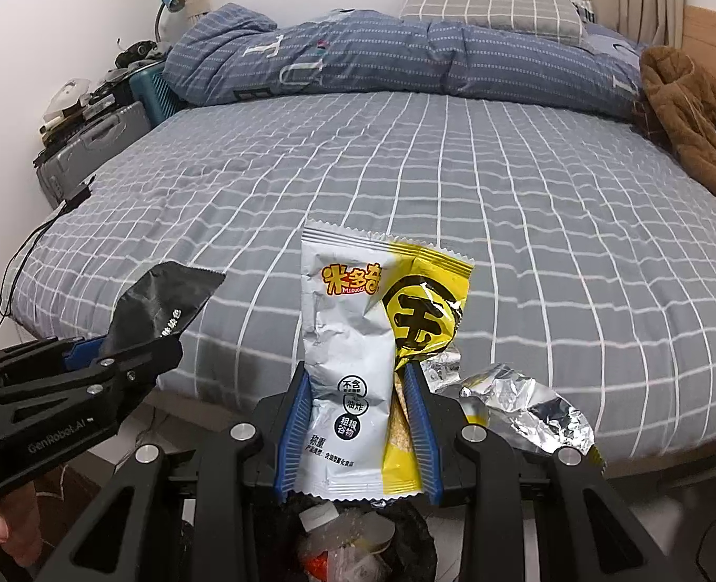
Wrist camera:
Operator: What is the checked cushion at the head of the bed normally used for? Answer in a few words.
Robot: Resting your head on
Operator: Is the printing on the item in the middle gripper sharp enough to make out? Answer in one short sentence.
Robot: Yes, the larger printed characters are in focus and clear.
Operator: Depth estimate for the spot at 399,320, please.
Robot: 12.0 cm
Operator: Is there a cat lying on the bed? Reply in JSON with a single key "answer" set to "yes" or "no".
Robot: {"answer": "no"}
